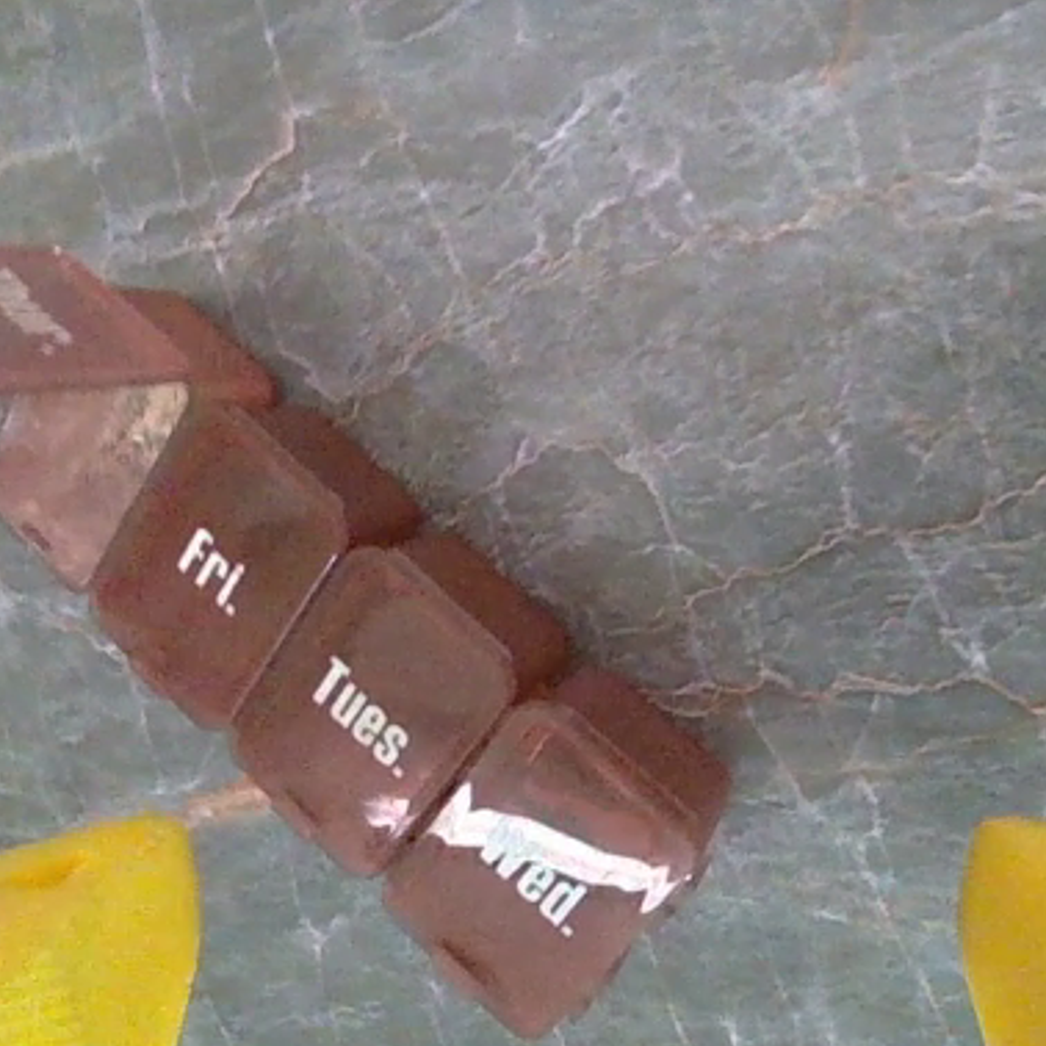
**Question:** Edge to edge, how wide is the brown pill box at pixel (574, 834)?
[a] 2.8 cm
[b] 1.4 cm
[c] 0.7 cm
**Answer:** [a]

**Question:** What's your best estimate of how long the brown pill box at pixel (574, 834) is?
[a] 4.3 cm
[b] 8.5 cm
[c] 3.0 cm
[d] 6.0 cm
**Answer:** [a]

